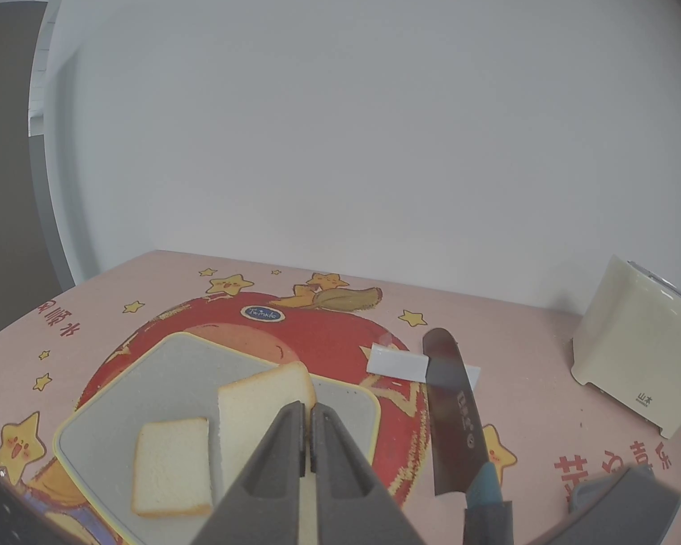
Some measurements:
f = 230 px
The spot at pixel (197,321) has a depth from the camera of 276mm.
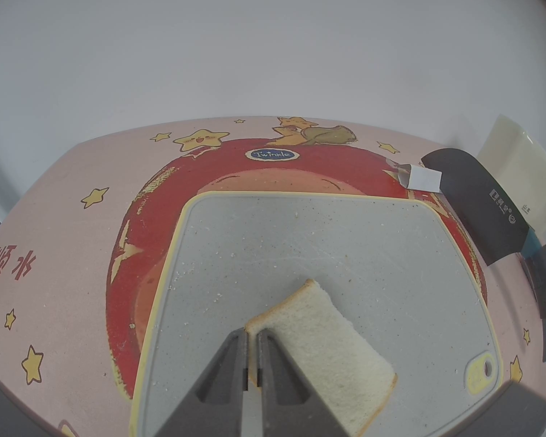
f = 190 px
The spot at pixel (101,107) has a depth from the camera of 296mm.
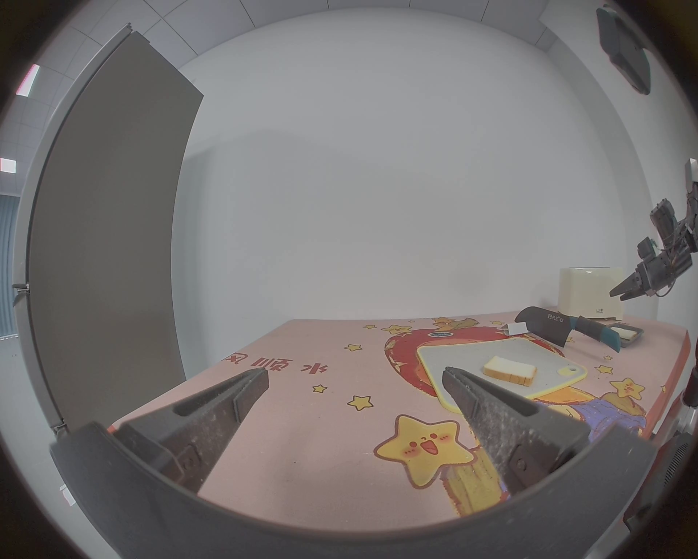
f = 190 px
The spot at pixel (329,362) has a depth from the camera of 322mm.
